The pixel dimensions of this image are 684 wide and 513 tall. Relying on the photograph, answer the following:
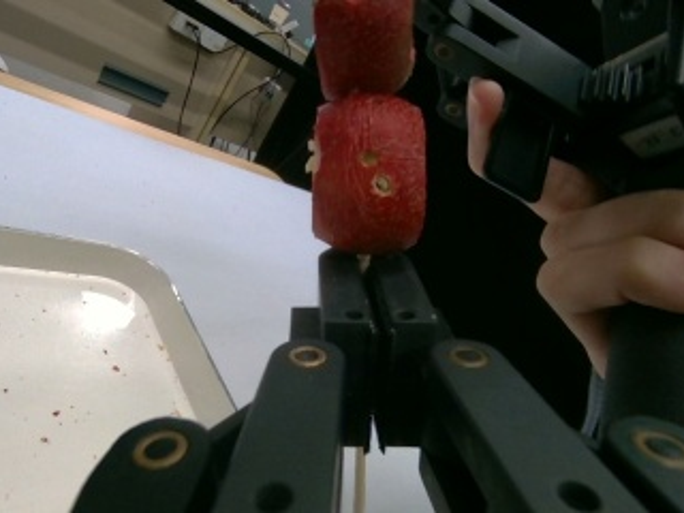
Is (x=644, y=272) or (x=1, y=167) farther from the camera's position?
(x=1, y=167)

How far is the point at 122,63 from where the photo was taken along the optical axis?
1.498 metres

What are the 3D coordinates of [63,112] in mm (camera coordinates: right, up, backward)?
(-242, 125, -386)

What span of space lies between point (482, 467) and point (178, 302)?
0.208m

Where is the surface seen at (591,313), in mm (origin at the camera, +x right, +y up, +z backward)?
(62, -14, -119)

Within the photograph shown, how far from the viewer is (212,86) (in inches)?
65.31

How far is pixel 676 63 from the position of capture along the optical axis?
0.111m

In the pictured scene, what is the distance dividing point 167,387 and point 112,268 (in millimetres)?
78

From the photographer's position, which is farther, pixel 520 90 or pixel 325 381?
pixel 520 90

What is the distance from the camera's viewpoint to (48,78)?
4.703 ft

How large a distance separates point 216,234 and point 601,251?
306mm

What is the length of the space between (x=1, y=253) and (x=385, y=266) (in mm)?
200

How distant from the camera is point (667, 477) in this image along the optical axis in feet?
0.172

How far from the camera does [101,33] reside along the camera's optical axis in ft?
4.667

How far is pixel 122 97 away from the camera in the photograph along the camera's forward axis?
1555 millimetres

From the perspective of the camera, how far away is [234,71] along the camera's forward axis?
5.442ft

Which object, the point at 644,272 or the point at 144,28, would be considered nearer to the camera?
the point at 644,272
